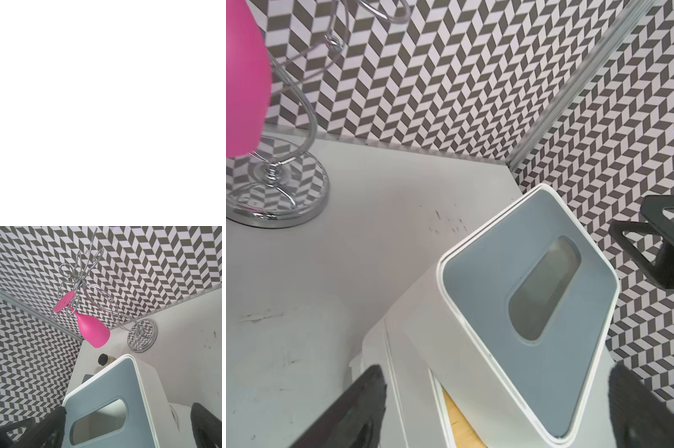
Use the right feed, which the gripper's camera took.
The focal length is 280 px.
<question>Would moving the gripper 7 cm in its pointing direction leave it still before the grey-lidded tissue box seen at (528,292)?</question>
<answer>yes</answer>
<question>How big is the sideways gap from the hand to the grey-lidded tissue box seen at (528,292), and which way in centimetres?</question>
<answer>3.8 cm right</answer>
